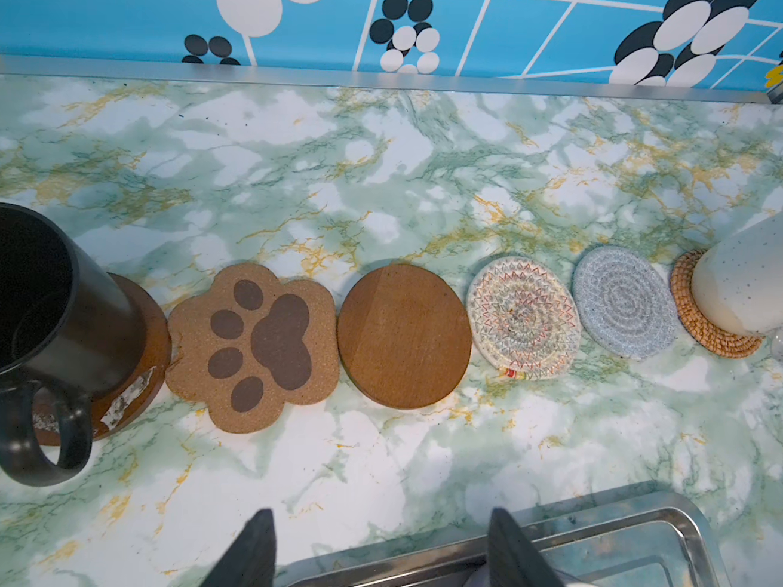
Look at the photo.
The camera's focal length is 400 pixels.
From the grey-blue coaster @ <623, 299>, in which camera directions and by how much does the brown disc @ <404, 326> lie? Left/right, up/down, forward/back please.
[1] left 20.8 cm, then down 2.0 cm, then back 5.3 cm [2] right 20.8 cm, then down 2.0 cm, then back 5.3 cm [3] right 20.8 cm, then up 2.0 cm, then back 5.3 cm [4] left 20.8 cm, then up 2.0 cm, then back 5.3 cm
Answer: 1
With the gripper camera view in mind, would the brown disc be wider than 20 cm?
[1] Yes [2] No
Answer: 2
